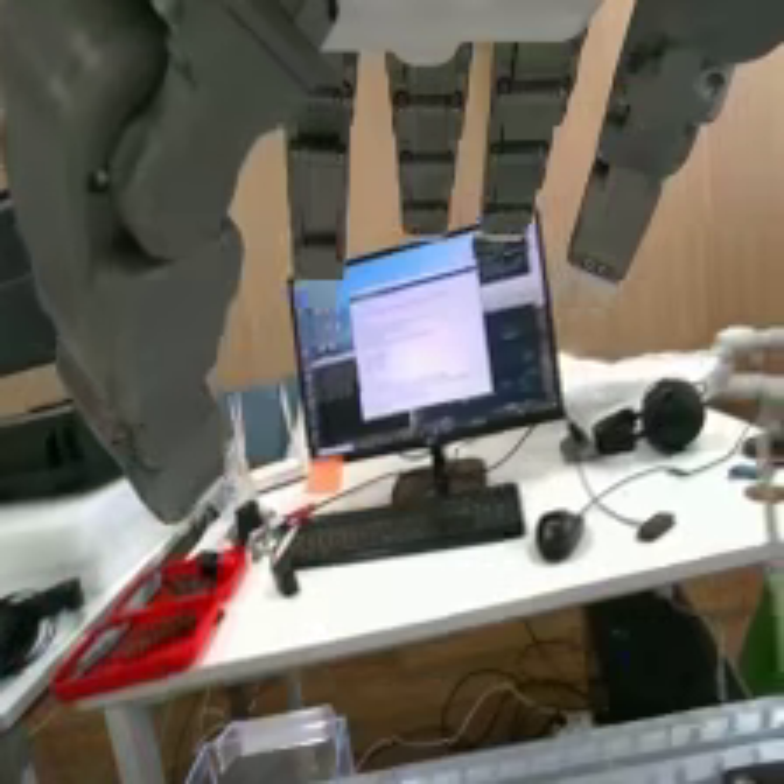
Prompt: How long is the monitor at (425, 344) physically?
[1] 0.532 meters
[2] 0.264 meters
Response: 1

